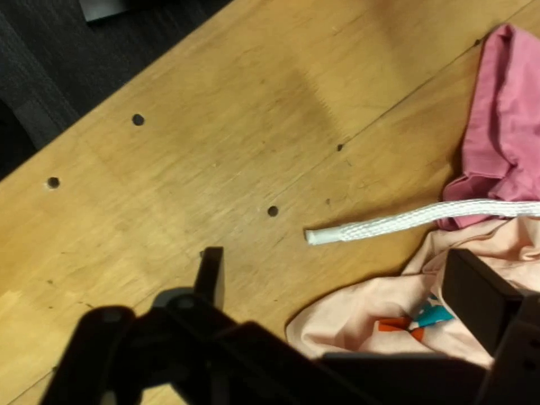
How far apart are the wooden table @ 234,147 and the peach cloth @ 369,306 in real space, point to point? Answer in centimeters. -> about 19.2 centimetres
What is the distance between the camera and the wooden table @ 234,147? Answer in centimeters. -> about 33.4 centimetres
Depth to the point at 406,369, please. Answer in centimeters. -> about 9.2 centimetres
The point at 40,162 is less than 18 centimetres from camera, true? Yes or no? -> no
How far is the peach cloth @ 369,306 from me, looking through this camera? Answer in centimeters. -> about 38.3 centimetres
